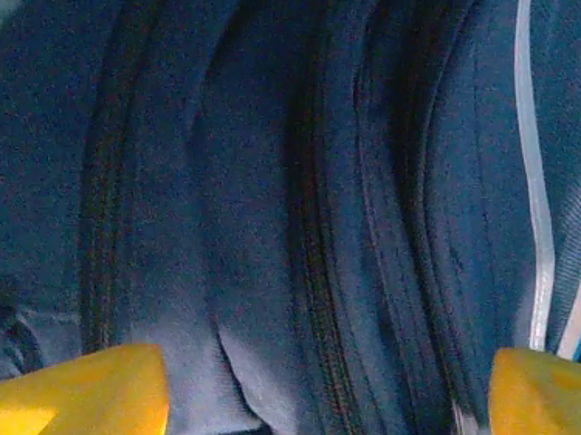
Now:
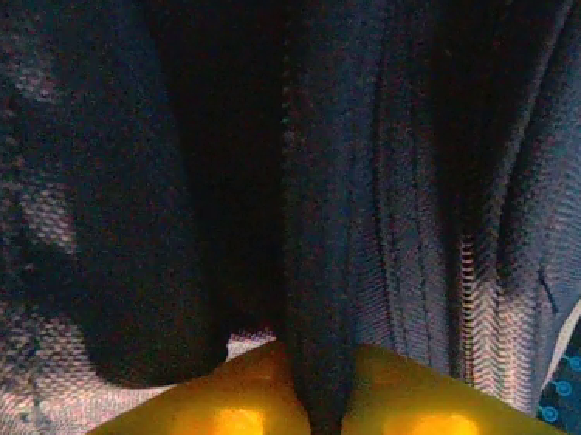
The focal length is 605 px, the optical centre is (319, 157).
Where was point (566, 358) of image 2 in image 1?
out of view
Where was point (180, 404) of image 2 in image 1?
on the gripper
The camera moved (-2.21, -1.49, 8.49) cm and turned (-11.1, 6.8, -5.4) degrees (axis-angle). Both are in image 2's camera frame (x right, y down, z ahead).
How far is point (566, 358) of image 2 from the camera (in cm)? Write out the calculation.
In image 1: out of view, so can't triangulate
Depth by eye ≈ 79.3 cm
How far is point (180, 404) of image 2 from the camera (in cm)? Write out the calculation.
In image 1: it moves with the camera, so can't triangulate
Depth by eye ≈ 7.0 cm
